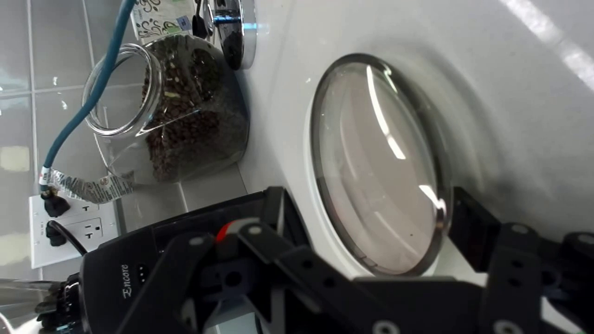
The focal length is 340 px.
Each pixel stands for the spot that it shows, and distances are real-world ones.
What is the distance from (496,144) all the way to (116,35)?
302 mm

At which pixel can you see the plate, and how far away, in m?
[377,173], 0.210 m

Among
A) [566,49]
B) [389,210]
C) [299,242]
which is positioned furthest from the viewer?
[299,242]

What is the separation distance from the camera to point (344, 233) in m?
0.248

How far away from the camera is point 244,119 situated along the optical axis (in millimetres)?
481

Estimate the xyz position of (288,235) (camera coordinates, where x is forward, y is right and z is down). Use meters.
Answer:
(0.362, -0.013, 0.071)

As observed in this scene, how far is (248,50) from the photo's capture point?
40.4cm

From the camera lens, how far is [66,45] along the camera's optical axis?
71.5 cm

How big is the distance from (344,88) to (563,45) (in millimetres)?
123

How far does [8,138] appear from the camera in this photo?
576mm

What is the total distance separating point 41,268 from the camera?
0.475 metres

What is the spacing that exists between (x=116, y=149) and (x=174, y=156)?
0.074 metres

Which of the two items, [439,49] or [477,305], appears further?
[439,49]

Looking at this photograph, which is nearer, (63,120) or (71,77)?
(63,120)

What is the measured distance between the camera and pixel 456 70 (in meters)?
0.157

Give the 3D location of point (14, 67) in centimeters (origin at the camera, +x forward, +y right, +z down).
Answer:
(65.8, -55.2, -19.6)

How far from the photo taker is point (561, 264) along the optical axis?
0.111 meters

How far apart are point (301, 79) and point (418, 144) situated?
0.158 meters
